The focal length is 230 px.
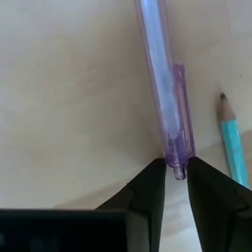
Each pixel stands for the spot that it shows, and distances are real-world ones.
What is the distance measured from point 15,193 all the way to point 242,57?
11.3 centimetres

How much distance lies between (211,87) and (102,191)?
0.067 meters

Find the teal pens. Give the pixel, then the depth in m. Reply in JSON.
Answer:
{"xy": [231, 143], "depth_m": 0.090}

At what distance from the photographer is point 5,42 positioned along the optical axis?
8.3cm

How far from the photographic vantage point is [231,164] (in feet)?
0.309

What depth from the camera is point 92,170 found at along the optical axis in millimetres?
103

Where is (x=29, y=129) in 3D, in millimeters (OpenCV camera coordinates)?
(-38, 2, 96)

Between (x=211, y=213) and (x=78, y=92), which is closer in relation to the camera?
(x=211, y=213)

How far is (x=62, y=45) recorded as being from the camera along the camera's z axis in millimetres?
82

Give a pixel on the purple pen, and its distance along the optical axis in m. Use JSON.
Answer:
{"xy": [165, 83], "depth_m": 0.083}

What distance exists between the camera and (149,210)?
0.192 ft

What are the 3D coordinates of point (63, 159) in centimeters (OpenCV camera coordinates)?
(-2.6, 1.4, 10.1)

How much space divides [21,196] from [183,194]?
74mm

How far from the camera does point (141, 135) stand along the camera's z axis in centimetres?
9.3

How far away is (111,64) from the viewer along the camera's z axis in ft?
0.273

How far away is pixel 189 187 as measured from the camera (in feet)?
0.304

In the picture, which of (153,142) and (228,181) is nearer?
(228,181)

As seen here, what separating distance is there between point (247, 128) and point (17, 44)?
94 millimetres
